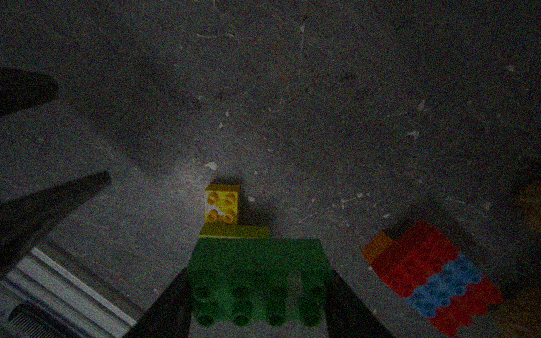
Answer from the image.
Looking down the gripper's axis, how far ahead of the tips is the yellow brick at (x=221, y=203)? About 86 mm
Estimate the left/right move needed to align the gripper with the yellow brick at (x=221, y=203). Left by 39 mm
